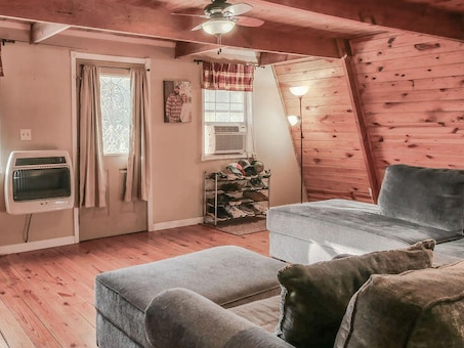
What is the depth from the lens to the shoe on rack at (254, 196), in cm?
633.2
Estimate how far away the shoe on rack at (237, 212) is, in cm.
596.9
